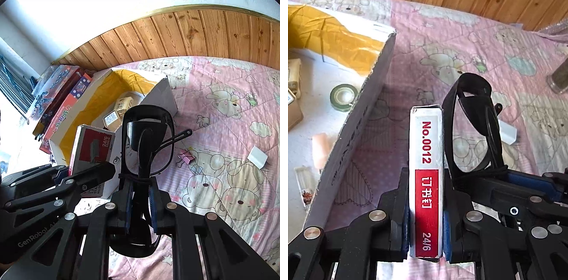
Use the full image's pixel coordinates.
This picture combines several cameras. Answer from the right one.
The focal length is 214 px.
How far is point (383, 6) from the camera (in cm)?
48.5
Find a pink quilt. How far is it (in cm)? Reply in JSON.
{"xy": [548, 104], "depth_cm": 47.5}
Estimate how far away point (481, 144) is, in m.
0.361
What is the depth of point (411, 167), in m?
0.087
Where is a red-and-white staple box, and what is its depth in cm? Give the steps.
Position in the image: (427, 167)
Edges: (409, 182), (443, 182)
Span in pixels = 443 − 409 = 34 px
Real span ≈ 1.4 cm
Distance from the camera = focal length × real span / span in pixels = 214 × 1.4 / 34 = 8.8 cm
